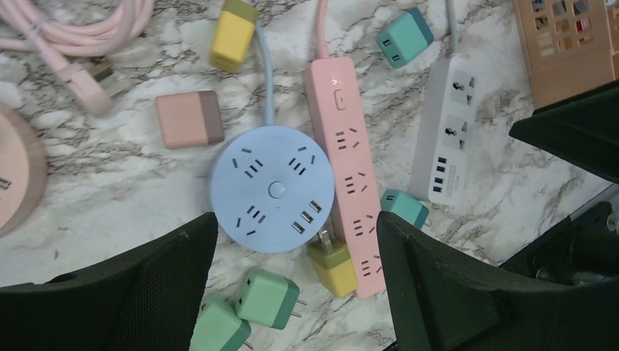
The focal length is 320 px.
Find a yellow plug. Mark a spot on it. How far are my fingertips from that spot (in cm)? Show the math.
Where the fingertips would meet: pixel (296, 218), depth ≈ 14.9 cm
Yellow plug: pixel (231, 22), depth ≈ 23.5 cm
Forward = object depth − fingertip depth = 23.5 − 14.9 = 8.6 cm
Right of the fingertips ≈ -5.3 cm
Down from the fingertips ≈ -13.5 cm
Straight-line distance = √(forward² + right² + down²) = √(8.6² + (-5.3)² + (-13.5)²) = 16.9 cm
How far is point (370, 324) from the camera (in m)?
0.348
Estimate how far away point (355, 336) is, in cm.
34.2
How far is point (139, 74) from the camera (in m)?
0.249
